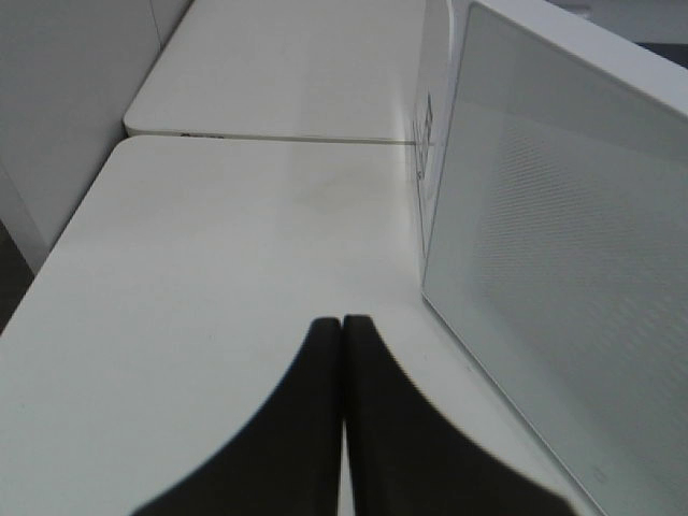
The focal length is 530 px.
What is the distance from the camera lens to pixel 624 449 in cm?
29.5

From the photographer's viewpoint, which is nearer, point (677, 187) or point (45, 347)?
point (677, 187)

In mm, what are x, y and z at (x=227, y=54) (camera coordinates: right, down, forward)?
(-184, -289, 854)

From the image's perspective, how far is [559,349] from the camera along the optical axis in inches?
12.54

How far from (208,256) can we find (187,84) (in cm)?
36.8

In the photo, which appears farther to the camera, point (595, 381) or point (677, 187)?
point (595, 381)

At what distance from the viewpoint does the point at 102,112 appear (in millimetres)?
660

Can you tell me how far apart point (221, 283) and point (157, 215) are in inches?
5.17

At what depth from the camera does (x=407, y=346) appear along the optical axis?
43.9 centimetres

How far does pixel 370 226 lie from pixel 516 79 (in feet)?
0.950

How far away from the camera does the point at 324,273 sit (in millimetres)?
502

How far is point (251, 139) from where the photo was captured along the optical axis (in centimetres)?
68.4

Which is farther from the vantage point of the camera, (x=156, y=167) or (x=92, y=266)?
(x=156, y=167)

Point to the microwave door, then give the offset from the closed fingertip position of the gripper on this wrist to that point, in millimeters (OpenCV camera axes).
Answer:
[571, 278], offset (125, -8, 170)

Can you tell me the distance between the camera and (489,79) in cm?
29.8

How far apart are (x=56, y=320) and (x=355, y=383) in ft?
1.484

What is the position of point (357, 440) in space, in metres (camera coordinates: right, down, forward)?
(0.002, 0.031, 0.081)

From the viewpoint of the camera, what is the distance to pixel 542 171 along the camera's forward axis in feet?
0.930
